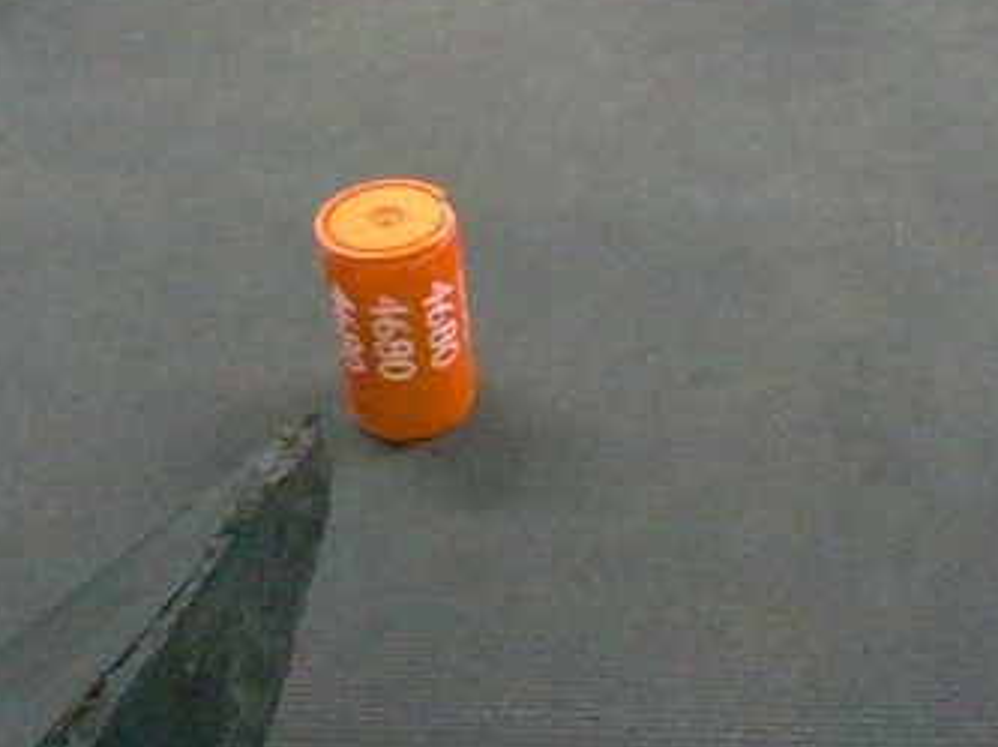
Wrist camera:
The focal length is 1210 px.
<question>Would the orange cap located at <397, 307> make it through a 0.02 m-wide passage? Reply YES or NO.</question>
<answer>NO.</answer>
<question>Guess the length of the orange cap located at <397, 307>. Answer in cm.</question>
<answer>9.0</answer>
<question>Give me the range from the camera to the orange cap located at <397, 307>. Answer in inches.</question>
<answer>15.2</answer>
